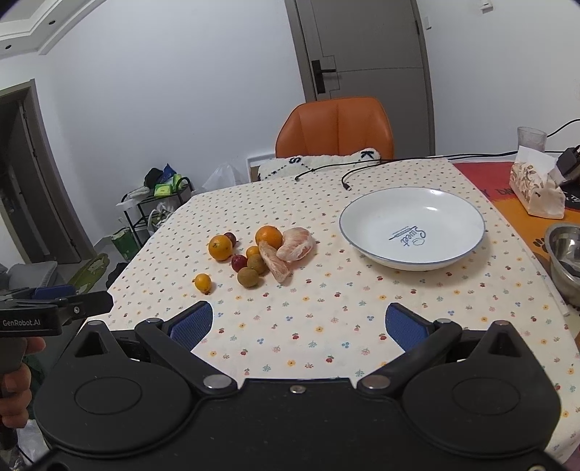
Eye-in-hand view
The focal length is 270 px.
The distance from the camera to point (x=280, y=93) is 1.65 meters.
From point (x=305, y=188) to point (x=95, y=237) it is 2.78 meters.
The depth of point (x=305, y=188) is 0.61 meters.
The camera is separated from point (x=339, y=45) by 1.43 meters.
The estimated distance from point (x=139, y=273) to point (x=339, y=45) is 1.76 meters.
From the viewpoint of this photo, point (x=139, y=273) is 0.43 meters away.
